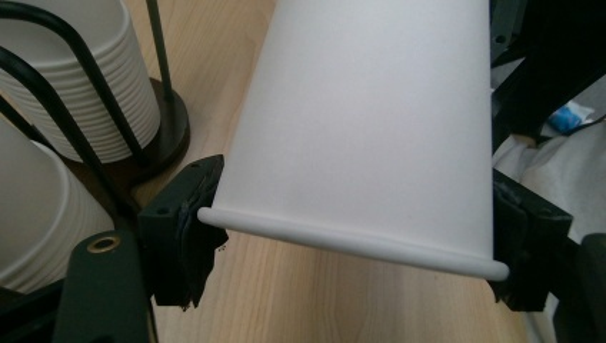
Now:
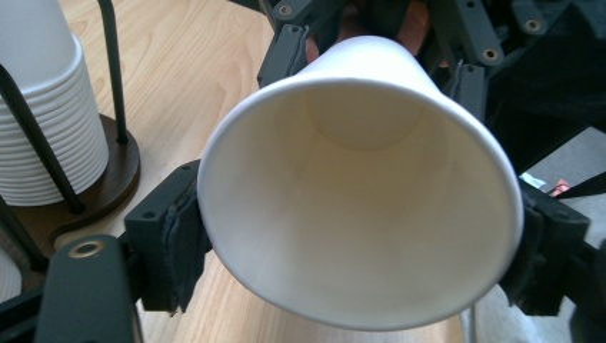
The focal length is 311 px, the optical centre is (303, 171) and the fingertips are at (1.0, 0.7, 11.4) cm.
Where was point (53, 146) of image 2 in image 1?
[120, 105]
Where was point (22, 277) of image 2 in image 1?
[113, 221]
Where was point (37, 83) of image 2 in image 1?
[100, 46]
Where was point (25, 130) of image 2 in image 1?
[97, 92]
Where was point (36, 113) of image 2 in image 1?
[103, 74]
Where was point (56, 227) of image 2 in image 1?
[130, 180]
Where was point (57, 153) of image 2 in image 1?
[123, 111]
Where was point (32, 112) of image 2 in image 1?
[101, 73]
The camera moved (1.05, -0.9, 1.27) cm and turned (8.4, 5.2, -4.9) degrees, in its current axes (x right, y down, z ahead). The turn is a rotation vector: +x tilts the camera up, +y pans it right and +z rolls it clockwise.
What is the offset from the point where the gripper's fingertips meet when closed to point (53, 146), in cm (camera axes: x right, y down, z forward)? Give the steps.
Match in image 1: (120, 105)
Lens distortion: small
Corrected for the turn = (120, 105) rotated by (-8.4, -5.2, 4.9) degrees = (90, 132)
Disparity in x = 90 - 53 = 37 px
Pixels from centre = 90 - 303 = -213 px
Depth = (focal length * move right - pixels from centre * move ahead) / disparity = (311 * 1.05 - (-213) * 1.27) / 37 = (326.55 - (-270.51)) / 37 = 597.06 / 37 = 16.1 cm
Right of the camera = (x - centre x) * depth / focal length = (53 - 303) * 16.1 / 311 = -12.9 cm
Down from the camera = (y - centre y) * depth / focal length = (146 - 171) * 16.1 / 311 = -1.3 cm
Offset = (right, down, depth) - fingertips = (-12.9, -1.3, 16.1) - (1.0, 0.7, 11.4) = (-13.9, -2.0, 4.7) cm
Would the fingertips close on that exact spot? no
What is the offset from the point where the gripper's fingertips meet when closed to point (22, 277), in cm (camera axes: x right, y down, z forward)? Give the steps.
Match in image 1: (113, 221)
Lens distortion: small
Corrected for the turn = (113, 221) rotated by (-8.4, -5.2, 4.9) degrees = (59, 255)
Disparity in x = 59 - 22 = 37 px
Pixels from centre = 59 - 303 = -244 px
Depth = (focal length * move right - pixels from centre * move ahead) / disparity = (311 * 1.05 - (-244) * 1.27) / 37 = (326.55 - (-309.88)) / 37 = 636.43 / 37 = 17.2 cm
Right of the camera ≈ -15.7 cm
Down from the camera ≈ 5.9 cm
Offset = (right, down, depth) - fingertips = (-15.7, 5.9, 17.2) - (1.0, 0.7, 11.4) = (-16.7, 5.2, 5.8) cm
Would the fingertips close on that exact spot? no
